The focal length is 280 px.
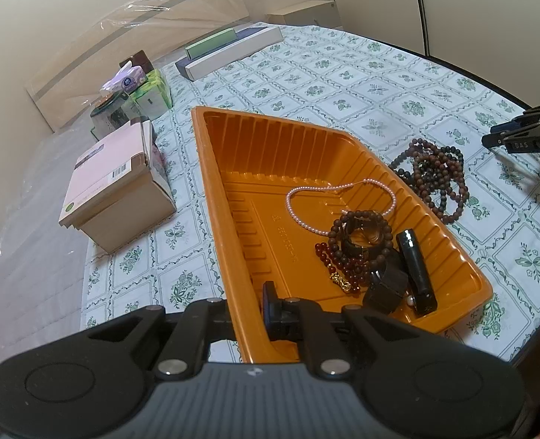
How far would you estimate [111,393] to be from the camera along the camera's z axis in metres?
0.044

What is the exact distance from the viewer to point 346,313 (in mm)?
90

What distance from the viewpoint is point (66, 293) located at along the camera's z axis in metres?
0.388

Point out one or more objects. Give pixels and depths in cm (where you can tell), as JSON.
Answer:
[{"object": "pink pearl necklace", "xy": [299, 216]}, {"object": "black cylinder", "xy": [416, 270], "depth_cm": 20.5}, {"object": "orange tray", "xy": [217, 192], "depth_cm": 16.3}, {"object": "pink-topped carton", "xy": [112, 192], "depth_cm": 34.7}]

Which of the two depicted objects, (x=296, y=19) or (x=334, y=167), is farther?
(x=296, y=19)

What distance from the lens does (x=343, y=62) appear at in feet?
1.880

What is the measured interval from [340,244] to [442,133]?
26.9 centimetres

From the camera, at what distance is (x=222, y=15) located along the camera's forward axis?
4.712 feet

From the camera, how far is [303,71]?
605mm

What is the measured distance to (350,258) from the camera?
22.6cm

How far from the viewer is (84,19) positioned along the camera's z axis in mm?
1128

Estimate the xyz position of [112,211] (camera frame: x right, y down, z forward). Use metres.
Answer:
(-0.238, -0.012, 0.371)

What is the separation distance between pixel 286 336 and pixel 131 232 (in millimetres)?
383

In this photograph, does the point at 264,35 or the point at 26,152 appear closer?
the point at 264,35

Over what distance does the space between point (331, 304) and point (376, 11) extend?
1.927 metres

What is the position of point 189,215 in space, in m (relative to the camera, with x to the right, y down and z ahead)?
(-0.121, -0.007, 0.406)

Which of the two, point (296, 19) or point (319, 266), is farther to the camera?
point (296, 19)

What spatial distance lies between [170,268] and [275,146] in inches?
8.19
